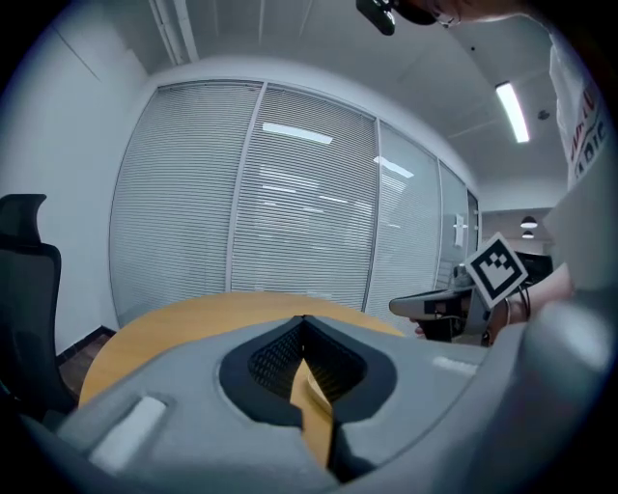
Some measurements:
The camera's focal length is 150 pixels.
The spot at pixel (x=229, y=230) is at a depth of 861 mm.
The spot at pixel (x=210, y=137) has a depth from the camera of 777 mm.
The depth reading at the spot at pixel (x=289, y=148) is 939 mm.
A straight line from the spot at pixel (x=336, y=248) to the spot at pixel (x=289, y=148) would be 825 mm long.
